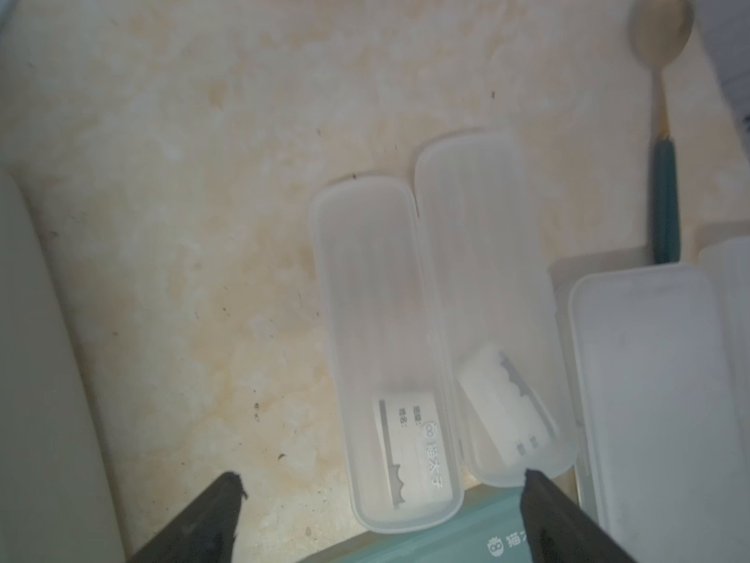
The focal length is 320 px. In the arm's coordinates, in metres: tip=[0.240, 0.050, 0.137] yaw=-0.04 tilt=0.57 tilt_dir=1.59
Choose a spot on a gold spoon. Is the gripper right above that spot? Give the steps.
Gold spoon: at (662, 18)
Going straight down, the gripper lands at: (391, 394)
Gap right in the image: about 0.201 m
Gap up in the image: about 0.260 m
Image right, in the arm's axes = (cos(yaw), sin(yaw)) = (cos(-0.04), sin(-0.04)) = (0.999, -0.040)
Image up, in the arm's axes = (-sin(yaw), cos(yaw)) = (0.040, 0.999)
Move = gap right * image right + gap up * image up = 0.201 * (0.999, -0.040) + 0.260 * (0.040, 0.999) = (0.211, 0.252) m
Goal = tip + move = (0.240, 0.050) + (0.211, 0.252) = (0.451, 0.302) m
Distance to move = sqrt(0.211^2 + 0.252^2) = 0.329 m
Lined up (within 0.02 m)? 0.329 >= 0.02, so no
